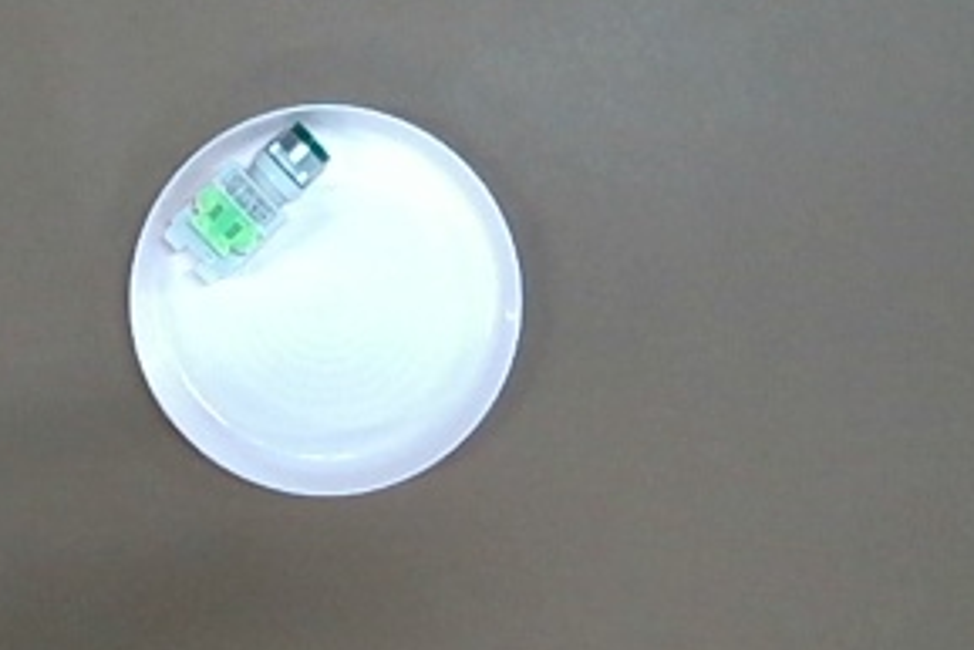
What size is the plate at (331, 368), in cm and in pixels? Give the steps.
Real size ≈ 18.6 cm
Opposite edges: (129, 299), (520, 299)
Size in the image = 520 - 129 = 391 px
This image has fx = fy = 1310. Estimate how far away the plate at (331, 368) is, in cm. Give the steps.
Distance = focal length * real size / size in the image = 1310 * 18.6 / 391 = 62.3 cm
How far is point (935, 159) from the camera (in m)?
0.619
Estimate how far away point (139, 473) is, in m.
0.642
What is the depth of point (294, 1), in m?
0.618
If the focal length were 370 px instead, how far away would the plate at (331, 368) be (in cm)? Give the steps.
Distance = focal length * real size / size in the image = 370 * 18.6 / 391 = 17.6 cm
